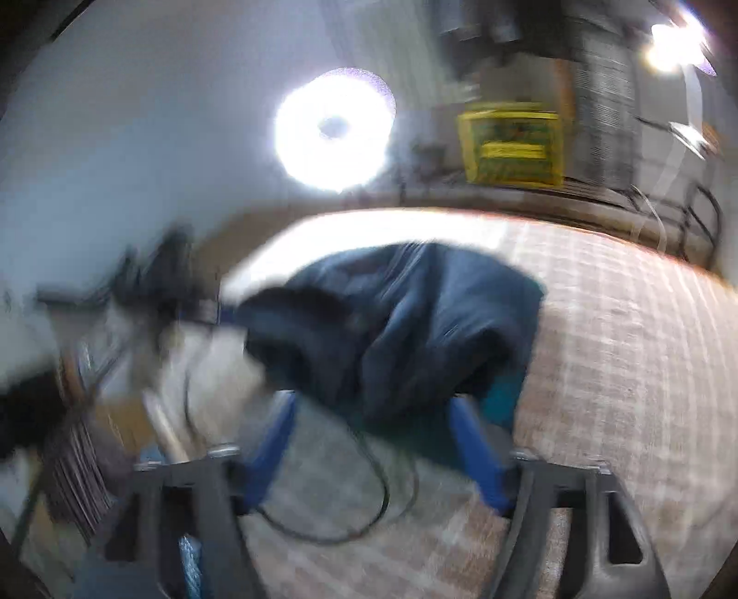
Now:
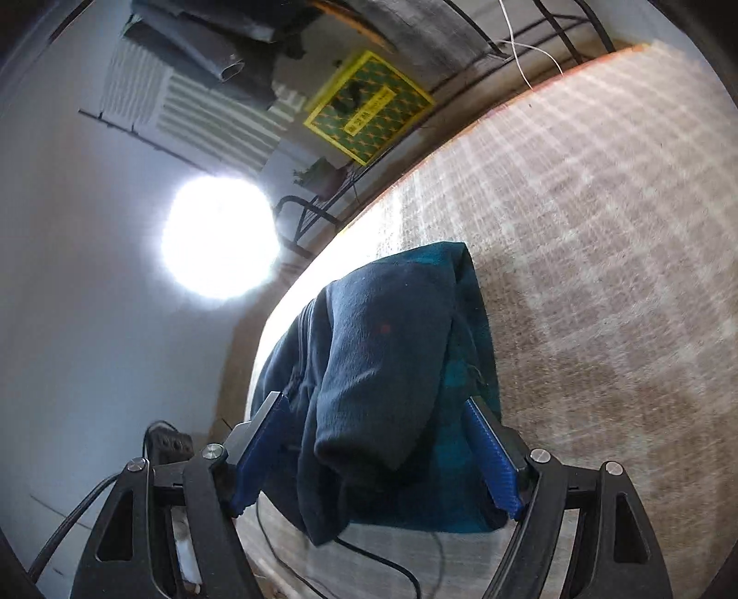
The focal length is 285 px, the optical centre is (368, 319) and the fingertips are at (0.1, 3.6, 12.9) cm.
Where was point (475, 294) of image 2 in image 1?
[534, 326]
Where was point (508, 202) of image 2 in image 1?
[582, 295]
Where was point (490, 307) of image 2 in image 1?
[537, 340]
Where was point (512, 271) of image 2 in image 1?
[562, 332]
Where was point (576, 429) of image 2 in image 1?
[558, 444]
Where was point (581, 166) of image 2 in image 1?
[637, 313]
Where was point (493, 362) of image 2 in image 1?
[524, 372]
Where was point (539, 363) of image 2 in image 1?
[552, 392]
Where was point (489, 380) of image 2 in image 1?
[517, 381]
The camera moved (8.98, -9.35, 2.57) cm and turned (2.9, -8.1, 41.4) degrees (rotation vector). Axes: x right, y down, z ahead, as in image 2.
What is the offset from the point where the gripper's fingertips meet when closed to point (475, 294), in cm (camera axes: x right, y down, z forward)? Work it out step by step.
Same point in image 1: (534, 326)
Lens distortion: too large to triangulate
Depth ≈ 22.0 cm
Right of the camera ≈ 8.7 cm
Down from the camera ≈ -2.1 cm
From the fingertips = (right, down, depth) − fingertips = (8.7, -2.1, 22.0) − (0.1, 3.6, 12.9) = (8.6, -5.7, 9.1) cm
Between the fingers? no
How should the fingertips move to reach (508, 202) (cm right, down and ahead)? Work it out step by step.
Same point in image 1: (582, 295)
Lens distortion: too large to triangulate
Depth ≈ 23.0 cm
Right of the camera ≈ 13.3 cm
Down from the camera ≈ -11.2 cm
From the fingertips = (right, down, depth) − fingertips = (13.3, -11.2, 23.0) − (0.1, 3.6, 12.9) = (13.2, -14.8, 10.1) cm
Between the fingers? no
